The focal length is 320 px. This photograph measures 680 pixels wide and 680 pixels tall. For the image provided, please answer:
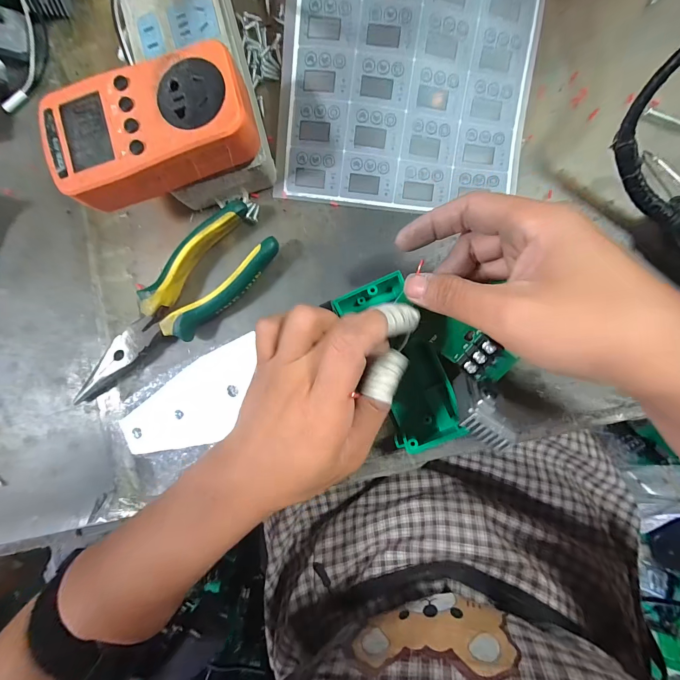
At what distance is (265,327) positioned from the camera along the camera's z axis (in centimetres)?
17.8

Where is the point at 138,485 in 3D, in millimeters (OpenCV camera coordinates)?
(-159, 115, 255)

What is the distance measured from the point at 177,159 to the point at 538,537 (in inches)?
16.50

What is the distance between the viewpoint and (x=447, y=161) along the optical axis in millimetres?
242

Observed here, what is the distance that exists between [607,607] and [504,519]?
0.106m

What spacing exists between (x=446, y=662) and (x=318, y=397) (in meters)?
0.174

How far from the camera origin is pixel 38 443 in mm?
265

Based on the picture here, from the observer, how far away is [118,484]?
10.23 inches

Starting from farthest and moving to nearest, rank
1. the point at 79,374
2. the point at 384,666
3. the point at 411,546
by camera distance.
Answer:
1. the point at 411,546
2. the point at 79,374
3. the point at 384,666

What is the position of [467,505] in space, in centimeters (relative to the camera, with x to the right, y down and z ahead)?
(12.2, 15.8, 30.7)

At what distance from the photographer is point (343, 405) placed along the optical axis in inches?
6.02

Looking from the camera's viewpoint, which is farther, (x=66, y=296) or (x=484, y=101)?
(x=66, y=296)

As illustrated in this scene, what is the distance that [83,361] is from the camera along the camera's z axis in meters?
0.264

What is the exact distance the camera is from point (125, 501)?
25.9cm

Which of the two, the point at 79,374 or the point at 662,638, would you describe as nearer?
the point at 79,374

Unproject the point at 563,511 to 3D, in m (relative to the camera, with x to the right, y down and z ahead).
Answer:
(0.232, 0.179, 0.335)

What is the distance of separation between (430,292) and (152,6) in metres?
0.288

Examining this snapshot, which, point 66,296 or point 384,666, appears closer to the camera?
point 384,666

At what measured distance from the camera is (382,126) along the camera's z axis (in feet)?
0.770

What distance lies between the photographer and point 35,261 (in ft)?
0.879

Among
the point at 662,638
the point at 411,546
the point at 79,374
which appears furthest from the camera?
the point at 662,638

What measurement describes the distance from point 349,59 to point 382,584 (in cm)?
41.9

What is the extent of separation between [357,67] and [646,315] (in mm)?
234
